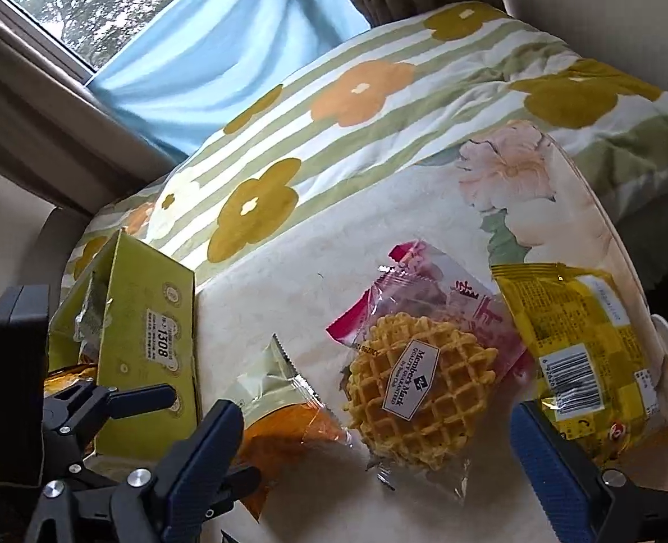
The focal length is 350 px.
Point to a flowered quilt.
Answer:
(350, 112)

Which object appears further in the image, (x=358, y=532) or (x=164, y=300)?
(x=164, y=300)

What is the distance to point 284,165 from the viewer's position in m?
0.810

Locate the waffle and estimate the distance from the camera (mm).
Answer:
(417, 387), 167 mm

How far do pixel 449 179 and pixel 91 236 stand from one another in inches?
62.15

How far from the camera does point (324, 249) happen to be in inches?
12.79

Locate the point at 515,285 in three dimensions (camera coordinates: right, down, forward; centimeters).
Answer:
(9.2, 0.6, 15.9)

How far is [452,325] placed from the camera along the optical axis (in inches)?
7.14

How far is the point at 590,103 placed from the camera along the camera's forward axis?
1.176ft

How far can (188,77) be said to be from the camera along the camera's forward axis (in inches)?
48.51

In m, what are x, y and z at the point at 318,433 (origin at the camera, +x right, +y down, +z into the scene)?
(-0.012, 0.101, 0.201)

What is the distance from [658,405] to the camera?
9.8cm

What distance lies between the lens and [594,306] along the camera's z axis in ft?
0.455

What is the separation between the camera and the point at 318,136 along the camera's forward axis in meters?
0.793

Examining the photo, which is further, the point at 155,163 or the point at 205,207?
the point at 155,163

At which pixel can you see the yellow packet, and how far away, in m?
(581, 343), 0.128 m

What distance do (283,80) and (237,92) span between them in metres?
0.403

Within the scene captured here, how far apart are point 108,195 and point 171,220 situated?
781 mm

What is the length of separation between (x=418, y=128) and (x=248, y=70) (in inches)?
39.99

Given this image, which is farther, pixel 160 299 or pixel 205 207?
pixel 205 207
